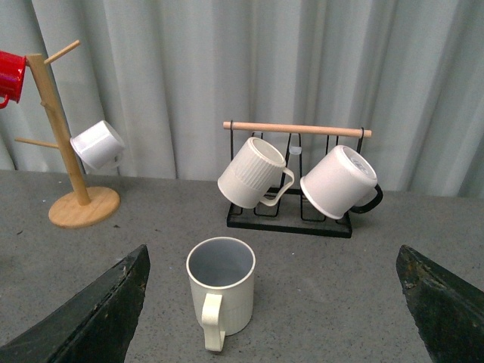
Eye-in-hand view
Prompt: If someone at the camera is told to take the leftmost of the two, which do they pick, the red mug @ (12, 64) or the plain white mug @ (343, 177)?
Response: the red mug

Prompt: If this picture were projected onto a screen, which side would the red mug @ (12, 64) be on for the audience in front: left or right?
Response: left

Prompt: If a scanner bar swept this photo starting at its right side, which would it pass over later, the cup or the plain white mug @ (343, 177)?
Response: the cup

